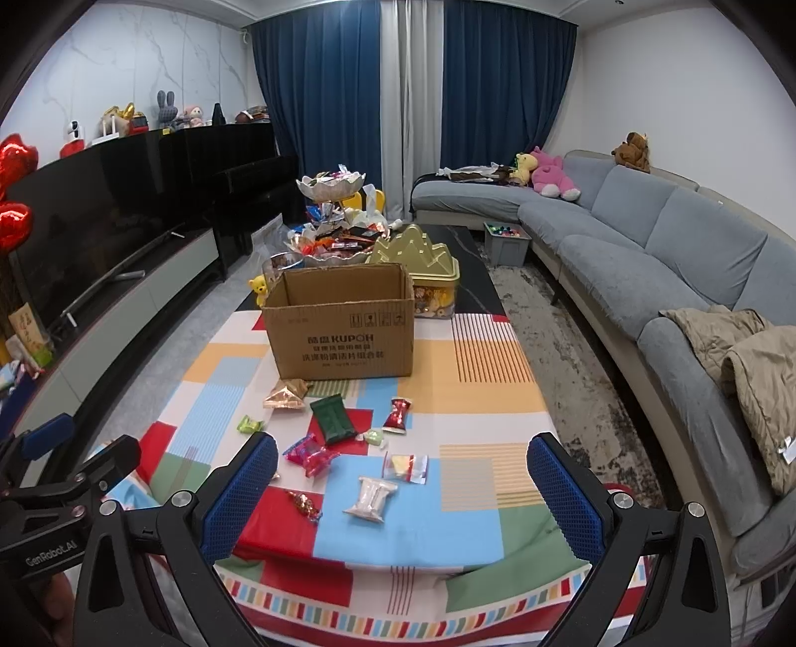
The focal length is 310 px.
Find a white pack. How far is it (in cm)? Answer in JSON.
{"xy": [372, 499], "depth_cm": 32.9}
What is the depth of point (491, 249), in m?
1.834
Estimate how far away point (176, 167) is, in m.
1.325
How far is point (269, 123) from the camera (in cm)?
218.0
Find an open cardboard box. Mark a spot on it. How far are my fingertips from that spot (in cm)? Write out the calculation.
Where the fingertips would meet: at (405, 427), depth: about 12.9 cm
Open cardboard box: at (344, 324), depth: about 45.1 cm
Forward = object depth - fingertip depth = 45.1 - 12.9 = 32.2 cm
Right of the fingertips: about -8.8 cm
Down from the fingertips: about -6.4 cm
Straight-line distance = sqrt(forward^2 + right^2 + down^2) = sqrt(32.2^2 + (-8.8)^2 + (-6.4)^2) = 34.0 cm
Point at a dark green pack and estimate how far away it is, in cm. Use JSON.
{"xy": [335, 418], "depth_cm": 44.9}
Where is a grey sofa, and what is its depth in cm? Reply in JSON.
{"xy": [647, 269], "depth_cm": 95.7}
